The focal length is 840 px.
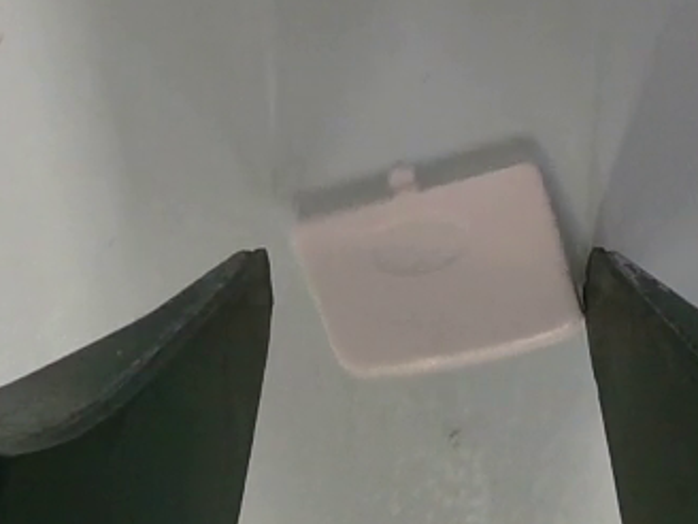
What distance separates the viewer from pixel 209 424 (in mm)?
116

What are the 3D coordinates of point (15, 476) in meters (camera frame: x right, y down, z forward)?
(-0.024, 0.015, 0.065)

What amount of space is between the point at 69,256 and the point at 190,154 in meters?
0.040

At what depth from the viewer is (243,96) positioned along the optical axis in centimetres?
15.3

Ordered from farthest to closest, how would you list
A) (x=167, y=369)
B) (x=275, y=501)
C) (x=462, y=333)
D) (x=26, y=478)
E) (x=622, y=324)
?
(x=275, y=501) > (x=462, y=333) > (x=622, y=324) > (x=167, y=369) > (x=26, y=478)

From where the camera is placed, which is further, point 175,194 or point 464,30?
point 175,194

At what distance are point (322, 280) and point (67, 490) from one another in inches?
3.78

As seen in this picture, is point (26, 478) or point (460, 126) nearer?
point (26, 478)

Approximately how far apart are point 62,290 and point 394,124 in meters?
0.086

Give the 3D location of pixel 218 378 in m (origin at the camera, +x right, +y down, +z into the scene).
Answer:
(-0.018, 0.016, 0.119)

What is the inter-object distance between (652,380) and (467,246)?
0.055 metres

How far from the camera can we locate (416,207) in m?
0.153

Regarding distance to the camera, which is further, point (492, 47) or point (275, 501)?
point (275, 501)

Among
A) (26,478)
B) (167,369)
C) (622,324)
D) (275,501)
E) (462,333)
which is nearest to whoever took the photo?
(26,478)

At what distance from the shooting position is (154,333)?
10.8 cm

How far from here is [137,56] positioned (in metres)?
0.156

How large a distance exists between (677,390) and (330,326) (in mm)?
88

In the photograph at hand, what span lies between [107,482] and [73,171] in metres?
0.103

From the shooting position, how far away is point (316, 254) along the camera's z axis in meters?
0.164

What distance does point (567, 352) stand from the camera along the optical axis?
160mm

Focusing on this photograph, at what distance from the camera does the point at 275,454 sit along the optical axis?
0.193 metres

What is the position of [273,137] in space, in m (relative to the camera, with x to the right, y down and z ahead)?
(-0.014, -0.023, 0.156)

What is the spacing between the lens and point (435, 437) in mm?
178
